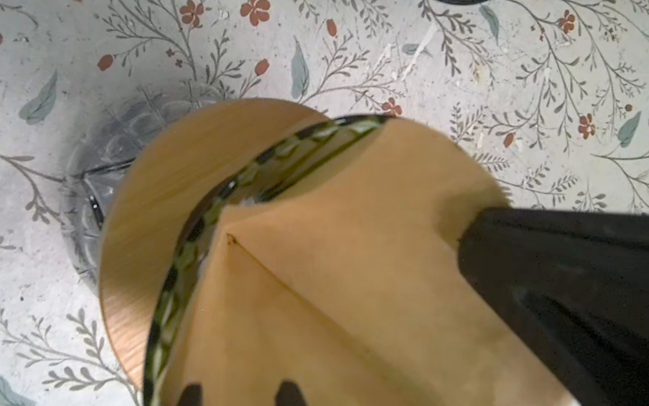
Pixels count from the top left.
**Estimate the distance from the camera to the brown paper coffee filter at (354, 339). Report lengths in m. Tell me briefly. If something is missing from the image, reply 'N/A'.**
Close to 0.154 m.

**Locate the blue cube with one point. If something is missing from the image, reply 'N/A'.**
N/A

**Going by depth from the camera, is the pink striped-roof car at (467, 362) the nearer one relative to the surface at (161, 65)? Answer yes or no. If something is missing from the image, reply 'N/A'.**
N/A

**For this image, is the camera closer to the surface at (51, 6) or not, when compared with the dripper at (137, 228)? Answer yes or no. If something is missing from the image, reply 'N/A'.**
No

